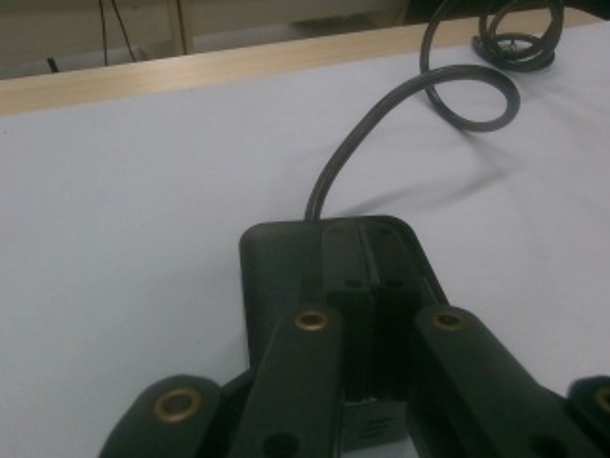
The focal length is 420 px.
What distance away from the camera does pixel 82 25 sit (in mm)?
1179

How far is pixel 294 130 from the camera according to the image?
0.28 m

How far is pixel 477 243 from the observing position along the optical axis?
0.725ft

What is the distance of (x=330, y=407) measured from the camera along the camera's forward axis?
0.183 ft

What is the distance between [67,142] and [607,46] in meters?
0.52

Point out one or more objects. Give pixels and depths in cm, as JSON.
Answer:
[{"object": "coil", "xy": [508, 37], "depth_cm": 40.4}, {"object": "power block", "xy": [275, 262], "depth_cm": 10.8}]

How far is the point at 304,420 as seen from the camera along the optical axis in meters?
0.05

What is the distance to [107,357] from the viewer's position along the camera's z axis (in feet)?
0.55

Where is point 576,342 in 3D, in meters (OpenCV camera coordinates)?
(0.123, 0.051, 0.183)

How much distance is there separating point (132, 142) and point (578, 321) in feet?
0.87

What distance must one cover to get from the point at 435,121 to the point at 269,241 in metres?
0.23

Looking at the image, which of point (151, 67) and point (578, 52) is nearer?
point (151, 67)

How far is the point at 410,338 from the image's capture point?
0.08m

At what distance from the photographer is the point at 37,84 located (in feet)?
1.11

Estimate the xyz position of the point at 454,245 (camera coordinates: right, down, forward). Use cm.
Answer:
(8.0, 0.9, 21.9)

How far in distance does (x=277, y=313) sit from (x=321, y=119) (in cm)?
22.2

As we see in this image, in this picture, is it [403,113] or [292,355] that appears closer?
[292,355]

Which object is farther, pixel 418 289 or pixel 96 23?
pixel 96 23
